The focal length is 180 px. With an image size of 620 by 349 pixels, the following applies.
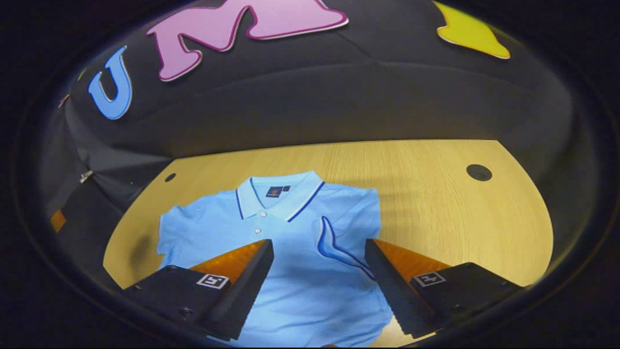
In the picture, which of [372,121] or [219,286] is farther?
[372,121]

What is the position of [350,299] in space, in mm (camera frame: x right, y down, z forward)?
(47, 170, 152)

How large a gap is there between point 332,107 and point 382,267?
12.48 inches

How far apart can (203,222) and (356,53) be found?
0.44 m

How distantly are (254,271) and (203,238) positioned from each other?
22.9 cm

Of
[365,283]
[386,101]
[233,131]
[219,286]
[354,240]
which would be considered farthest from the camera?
[233,131]

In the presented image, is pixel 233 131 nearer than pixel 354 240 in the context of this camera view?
No

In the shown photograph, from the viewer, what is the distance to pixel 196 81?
0.794 feet

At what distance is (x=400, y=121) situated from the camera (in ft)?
1.08

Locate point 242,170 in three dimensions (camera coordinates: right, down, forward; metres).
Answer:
(-0.155, -0.011, 0.388)

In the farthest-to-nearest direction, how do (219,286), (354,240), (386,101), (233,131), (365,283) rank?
(233,131)
(386,101)
(354,240)
(365,283)
(219,286)

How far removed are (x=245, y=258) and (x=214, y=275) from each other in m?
0.04

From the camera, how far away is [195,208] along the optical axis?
0.31 m

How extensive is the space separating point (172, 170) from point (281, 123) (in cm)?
45.8

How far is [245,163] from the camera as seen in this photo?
407 mm

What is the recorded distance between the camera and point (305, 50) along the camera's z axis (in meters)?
0.21

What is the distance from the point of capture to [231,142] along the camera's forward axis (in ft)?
1.43

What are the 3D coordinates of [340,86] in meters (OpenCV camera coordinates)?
(0.053, -0.181, 0.275)

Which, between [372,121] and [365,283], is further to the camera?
[372,121]

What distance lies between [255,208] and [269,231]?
5.7 centimetres

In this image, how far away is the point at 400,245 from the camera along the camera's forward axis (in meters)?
0.20

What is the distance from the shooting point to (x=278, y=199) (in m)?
0.30

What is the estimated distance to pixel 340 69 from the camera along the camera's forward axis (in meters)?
0.24
